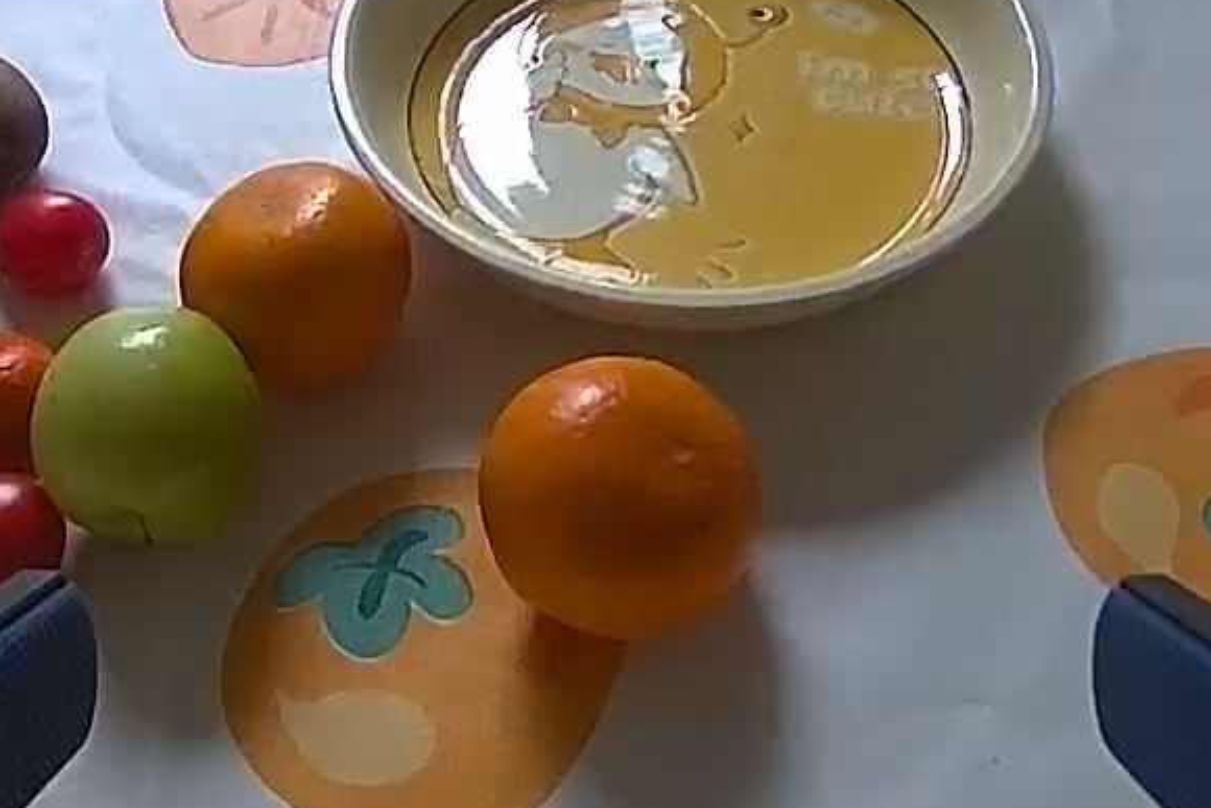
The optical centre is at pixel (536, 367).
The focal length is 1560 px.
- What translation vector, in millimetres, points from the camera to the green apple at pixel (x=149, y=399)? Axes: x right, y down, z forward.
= (-94, 40, 333)
